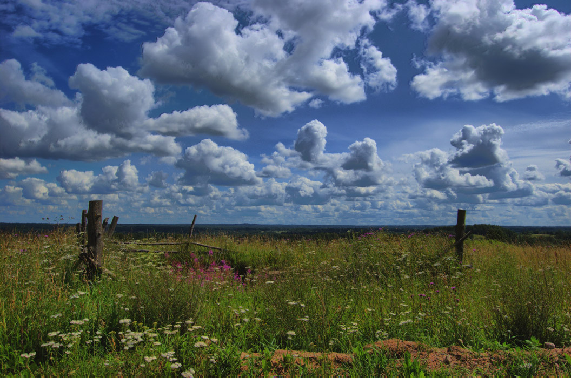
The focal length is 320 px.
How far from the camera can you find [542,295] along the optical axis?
4.48 metres

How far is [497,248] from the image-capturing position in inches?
517

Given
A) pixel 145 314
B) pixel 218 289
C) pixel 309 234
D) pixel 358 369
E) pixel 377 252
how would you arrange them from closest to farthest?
pixel 358 369 < pixel 145 314 < pixel 218 289 < pixel 377 252 < pixel 309 234

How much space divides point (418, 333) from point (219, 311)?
2853 mm

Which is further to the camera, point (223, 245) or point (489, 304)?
point (223, 245)

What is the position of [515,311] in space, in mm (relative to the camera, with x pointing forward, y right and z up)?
(4500, 3210, -1716)

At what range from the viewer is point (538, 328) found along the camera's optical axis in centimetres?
434

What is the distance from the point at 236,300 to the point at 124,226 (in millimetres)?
27746

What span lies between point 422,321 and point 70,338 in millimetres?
4579

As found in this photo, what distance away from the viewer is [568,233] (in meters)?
21.6

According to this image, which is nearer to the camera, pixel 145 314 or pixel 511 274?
pixel 145 314

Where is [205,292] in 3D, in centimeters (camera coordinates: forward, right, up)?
(539, -133, -174)

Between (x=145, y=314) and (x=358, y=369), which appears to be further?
(x=145, y=314)

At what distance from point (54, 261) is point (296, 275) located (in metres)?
5.85

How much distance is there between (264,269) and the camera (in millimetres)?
8445

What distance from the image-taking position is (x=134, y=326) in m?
4.59

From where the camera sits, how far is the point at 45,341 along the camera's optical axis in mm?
4000

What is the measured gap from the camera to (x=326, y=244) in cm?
1334

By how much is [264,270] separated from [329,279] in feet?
10.4

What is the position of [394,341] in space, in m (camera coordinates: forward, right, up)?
(3.69, 1.25, -1.75)

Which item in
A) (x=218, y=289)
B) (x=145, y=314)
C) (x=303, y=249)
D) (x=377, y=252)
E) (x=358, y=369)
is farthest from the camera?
(x=303, y=249)

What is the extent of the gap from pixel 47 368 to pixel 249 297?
10.2ft

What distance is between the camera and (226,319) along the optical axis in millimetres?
4594
